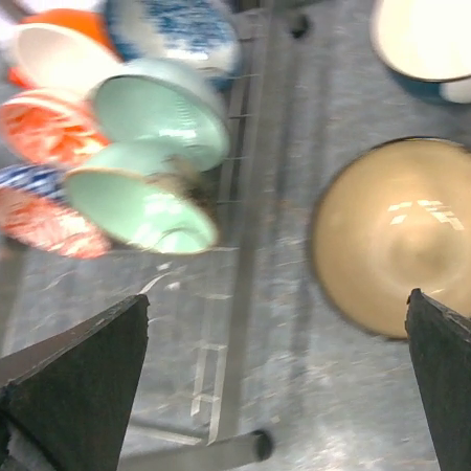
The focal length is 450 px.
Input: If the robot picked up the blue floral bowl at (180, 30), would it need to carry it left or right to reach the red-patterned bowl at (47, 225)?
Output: left
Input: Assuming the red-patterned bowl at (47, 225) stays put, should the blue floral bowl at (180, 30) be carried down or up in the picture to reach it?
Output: down
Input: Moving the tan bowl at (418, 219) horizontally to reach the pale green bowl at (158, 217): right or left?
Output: left
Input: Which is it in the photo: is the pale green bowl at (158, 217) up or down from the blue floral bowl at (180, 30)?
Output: down
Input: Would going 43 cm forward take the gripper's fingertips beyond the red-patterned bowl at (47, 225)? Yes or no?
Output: yes
